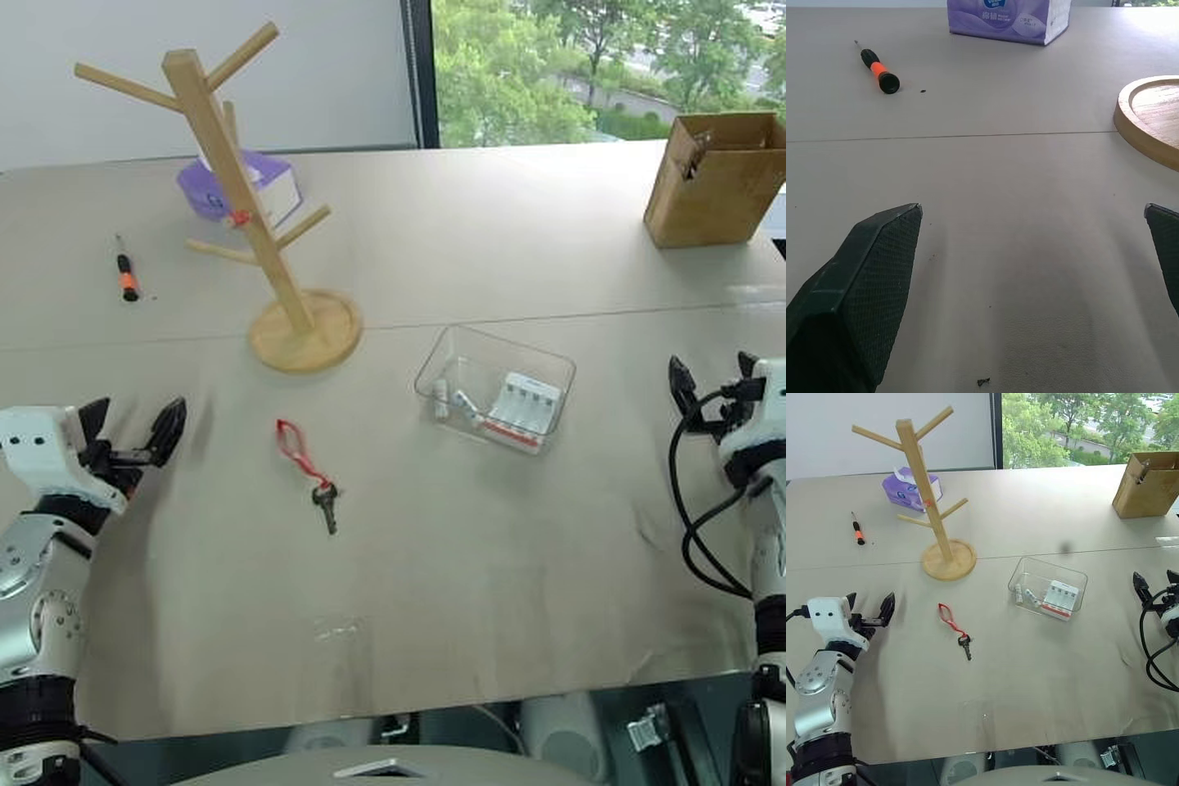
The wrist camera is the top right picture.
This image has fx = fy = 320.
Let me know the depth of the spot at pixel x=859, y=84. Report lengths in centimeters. 26.6 cm
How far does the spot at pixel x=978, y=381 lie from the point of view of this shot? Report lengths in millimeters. 92 mm
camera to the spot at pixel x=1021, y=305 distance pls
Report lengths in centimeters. 11.1 cm
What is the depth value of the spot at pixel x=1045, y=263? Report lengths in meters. 0.124 m
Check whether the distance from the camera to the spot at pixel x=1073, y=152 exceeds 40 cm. no
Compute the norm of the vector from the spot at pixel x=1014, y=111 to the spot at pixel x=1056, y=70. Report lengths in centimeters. 10.1 cm
